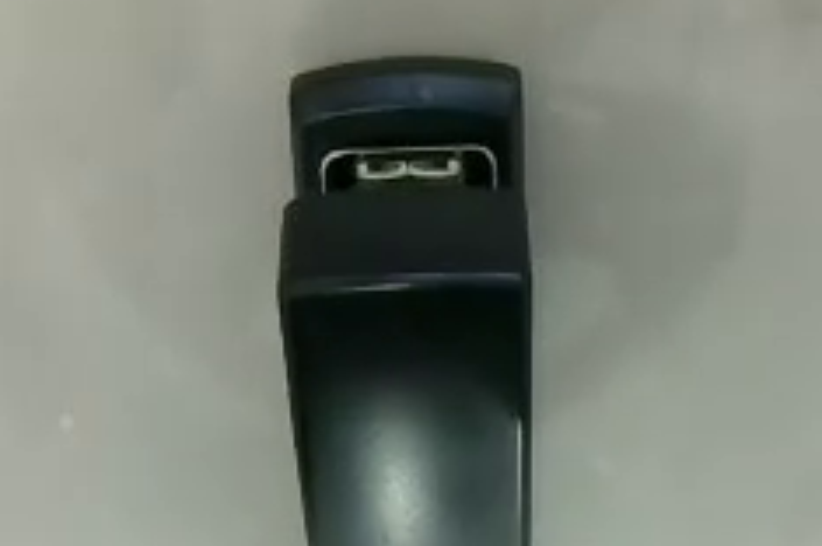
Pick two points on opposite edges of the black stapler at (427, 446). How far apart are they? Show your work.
Physical span ≈ 2.7 cm
Edge pixels: (295, 446), (529, 446)
Span in pixels = 529 - 295 = 234 px
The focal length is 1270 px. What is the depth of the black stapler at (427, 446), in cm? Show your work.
Distance from the camera = focal length · physical span / span in pixels = 1270 · 2.7 / 234 = 14.7 cm
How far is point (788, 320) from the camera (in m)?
0.195
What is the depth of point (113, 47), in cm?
17.5
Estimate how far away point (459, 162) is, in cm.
15.6
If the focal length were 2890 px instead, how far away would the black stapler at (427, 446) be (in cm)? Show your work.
Distance from the camera = focal length · physical span / span in pixels = 2890 · 2.7 / 234 = 33.3 cm
